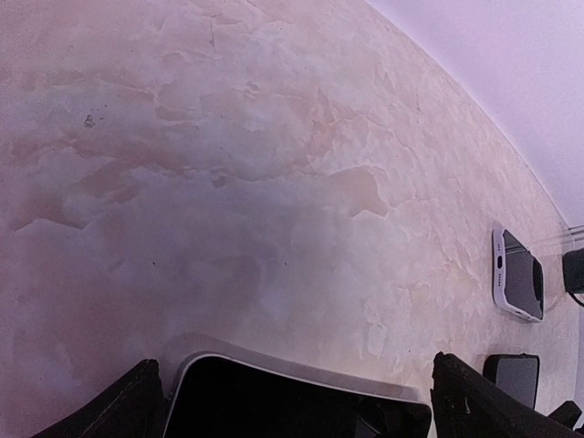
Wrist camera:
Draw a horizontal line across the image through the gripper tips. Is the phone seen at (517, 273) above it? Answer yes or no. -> yes
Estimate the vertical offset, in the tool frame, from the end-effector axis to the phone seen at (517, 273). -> 7.2 cm down
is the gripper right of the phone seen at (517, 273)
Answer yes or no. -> no
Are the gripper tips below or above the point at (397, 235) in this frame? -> below
